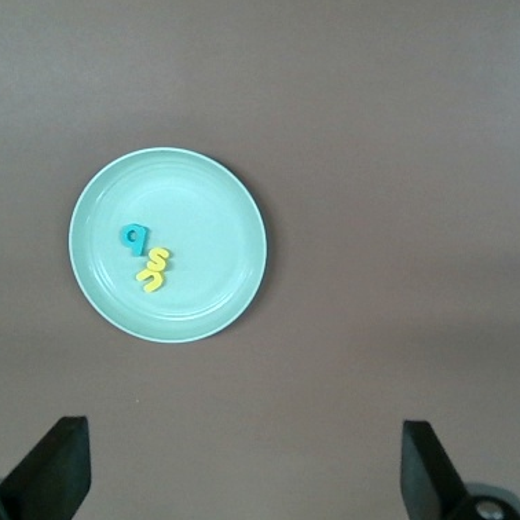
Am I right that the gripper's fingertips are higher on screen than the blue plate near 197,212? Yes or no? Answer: No.
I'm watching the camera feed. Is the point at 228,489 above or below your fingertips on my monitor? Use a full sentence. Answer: The point at 228,489 appears below the fingertips in the frame.
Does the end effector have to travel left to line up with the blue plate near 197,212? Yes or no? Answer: yes
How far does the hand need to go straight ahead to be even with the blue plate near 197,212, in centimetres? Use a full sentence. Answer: Along where the gripper points, the separation between its tips and the blue plate near 197,212 is 38.9 centimetres.
